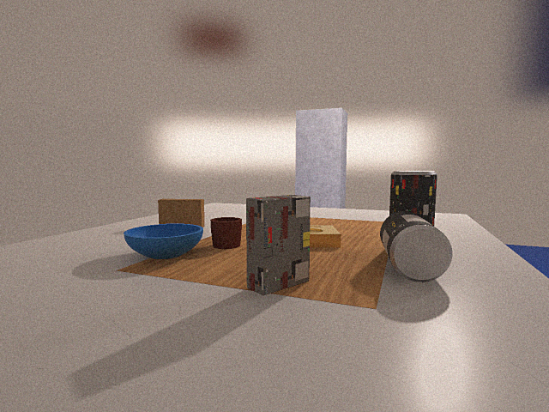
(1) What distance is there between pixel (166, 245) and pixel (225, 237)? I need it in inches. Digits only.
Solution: 4.2
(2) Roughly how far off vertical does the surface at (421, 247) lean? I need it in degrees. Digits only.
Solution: 0
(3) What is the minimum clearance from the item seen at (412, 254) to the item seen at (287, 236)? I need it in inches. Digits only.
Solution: 3.6
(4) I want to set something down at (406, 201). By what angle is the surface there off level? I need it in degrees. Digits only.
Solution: 90
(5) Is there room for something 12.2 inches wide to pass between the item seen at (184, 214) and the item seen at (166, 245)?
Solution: No
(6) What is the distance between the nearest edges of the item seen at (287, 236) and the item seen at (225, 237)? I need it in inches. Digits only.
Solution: 6.1
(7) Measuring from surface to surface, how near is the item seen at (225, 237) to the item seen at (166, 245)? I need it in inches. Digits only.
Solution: 0.8
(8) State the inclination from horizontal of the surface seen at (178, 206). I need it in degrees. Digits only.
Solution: 90
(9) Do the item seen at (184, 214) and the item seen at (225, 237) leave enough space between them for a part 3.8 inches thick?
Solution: Yes
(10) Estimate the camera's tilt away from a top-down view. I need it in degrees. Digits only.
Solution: 83
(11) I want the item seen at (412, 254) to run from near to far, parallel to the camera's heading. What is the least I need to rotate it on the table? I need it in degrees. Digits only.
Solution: 12
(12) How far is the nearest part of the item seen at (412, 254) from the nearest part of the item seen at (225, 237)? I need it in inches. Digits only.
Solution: 8.4
